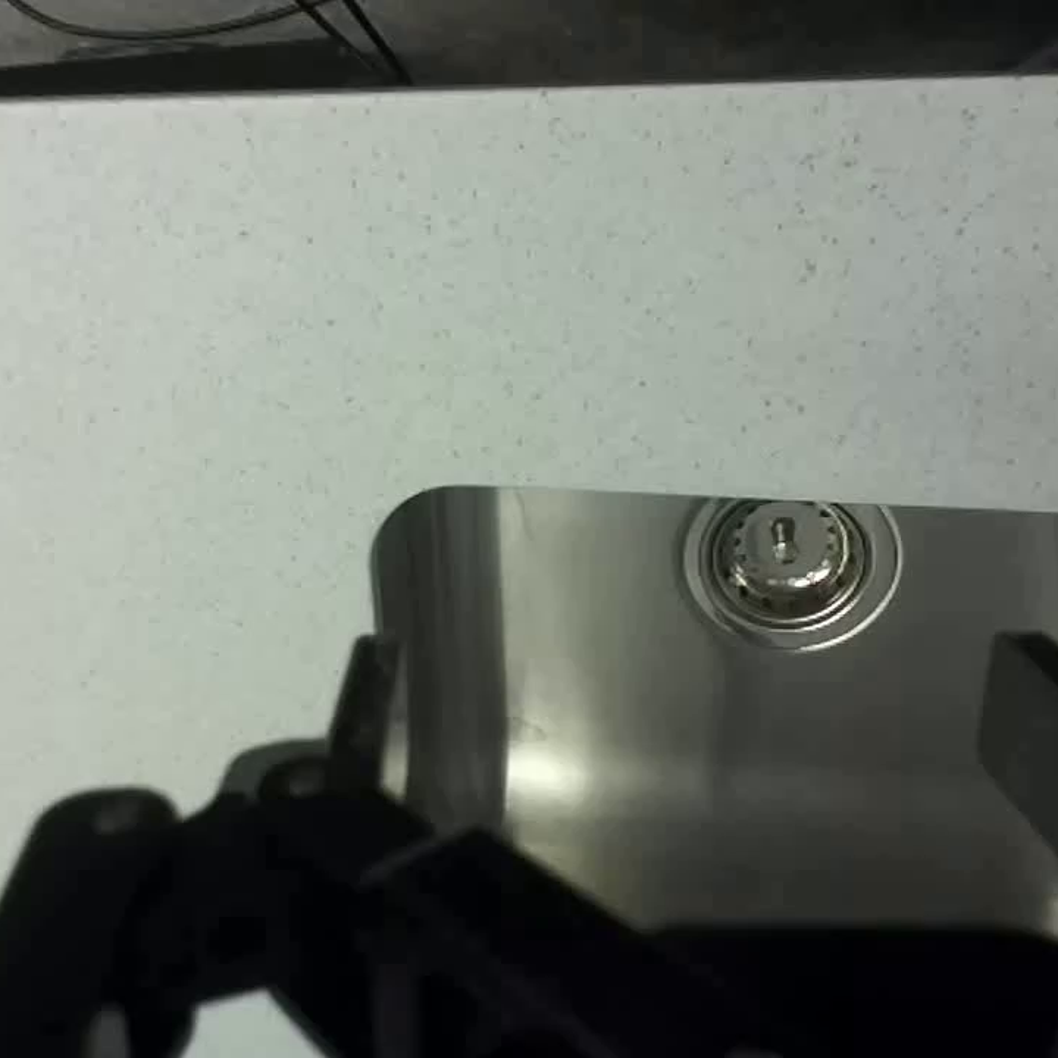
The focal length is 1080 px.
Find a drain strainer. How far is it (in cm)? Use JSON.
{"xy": [794, 560], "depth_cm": 61.3}
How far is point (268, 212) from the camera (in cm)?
40.3
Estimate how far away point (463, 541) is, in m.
0.61
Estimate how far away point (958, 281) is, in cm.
36.4
